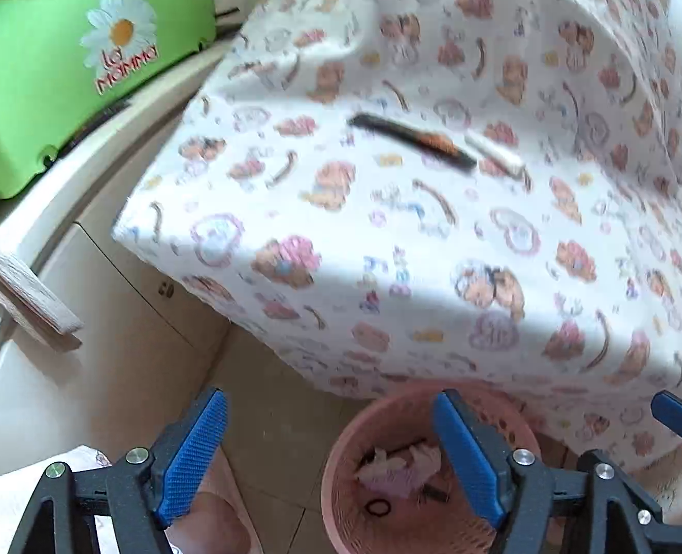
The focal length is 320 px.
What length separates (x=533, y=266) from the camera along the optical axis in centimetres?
14.8

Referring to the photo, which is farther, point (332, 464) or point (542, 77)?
point (332, 464)

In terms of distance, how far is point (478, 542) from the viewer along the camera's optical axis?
25.0cm

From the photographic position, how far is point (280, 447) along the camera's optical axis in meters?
0.464

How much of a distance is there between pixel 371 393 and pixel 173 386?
302 mm

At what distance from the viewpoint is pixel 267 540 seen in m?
0.371

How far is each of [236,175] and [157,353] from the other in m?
0.303

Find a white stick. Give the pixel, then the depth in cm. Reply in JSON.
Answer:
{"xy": [493, 153], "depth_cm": 20.5}

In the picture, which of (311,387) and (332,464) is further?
(311,387)

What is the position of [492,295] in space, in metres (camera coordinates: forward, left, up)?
(0.137, -0.071, -0.007)

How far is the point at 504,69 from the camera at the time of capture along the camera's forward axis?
0.207m

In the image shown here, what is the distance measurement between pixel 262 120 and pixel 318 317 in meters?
0.166

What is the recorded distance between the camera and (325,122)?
225mm

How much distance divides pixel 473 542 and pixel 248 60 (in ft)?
1.989

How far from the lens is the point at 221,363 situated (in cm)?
54.6

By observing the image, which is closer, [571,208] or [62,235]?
[571,208]

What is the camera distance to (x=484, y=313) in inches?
5.27

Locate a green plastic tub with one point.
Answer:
(47, 66)

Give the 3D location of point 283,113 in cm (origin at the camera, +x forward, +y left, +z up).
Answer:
(23.4, 4.6, 13.6)

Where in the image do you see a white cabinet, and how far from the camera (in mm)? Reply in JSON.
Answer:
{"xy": [88, 350], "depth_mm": 240}

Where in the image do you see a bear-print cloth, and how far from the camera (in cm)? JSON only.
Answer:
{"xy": [433, 271], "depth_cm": 14.4}
